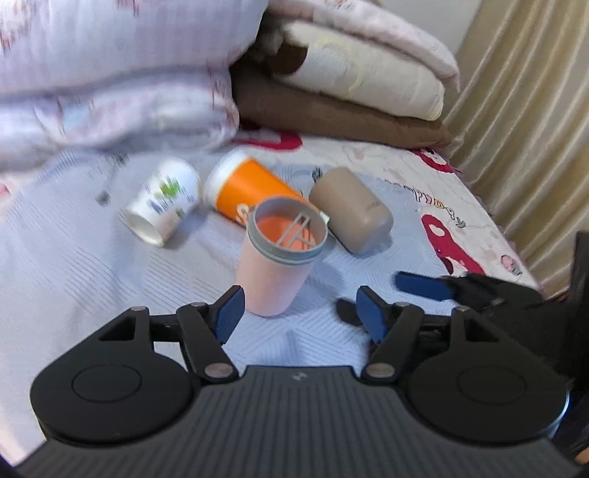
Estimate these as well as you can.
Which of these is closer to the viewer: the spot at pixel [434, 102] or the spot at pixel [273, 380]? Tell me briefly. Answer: The nearer one is the spot at pixel [273, 380].
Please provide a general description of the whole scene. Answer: Several cups rest on a pale blue cloth spread over a bed, with one standing upright and others lying on their sides. Folded bedding and pillows are stacked behind them, and a beige curtain hangs at the right. Black robotic equipment with blue tips occupies the foreground.
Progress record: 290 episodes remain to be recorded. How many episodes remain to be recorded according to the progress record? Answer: 290 episodes
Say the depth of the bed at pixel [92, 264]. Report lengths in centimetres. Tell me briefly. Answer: Approximately 23.1 cm.
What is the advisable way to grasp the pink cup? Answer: Gently by its sides, keeping it upright.
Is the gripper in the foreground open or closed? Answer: The gripper is open.
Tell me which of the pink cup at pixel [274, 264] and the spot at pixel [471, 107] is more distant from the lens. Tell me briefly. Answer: The spot at pixel [471, 107] is more distant.
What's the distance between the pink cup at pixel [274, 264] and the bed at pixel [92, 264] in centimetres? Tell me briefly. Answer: That's roughly 20.5 cm.
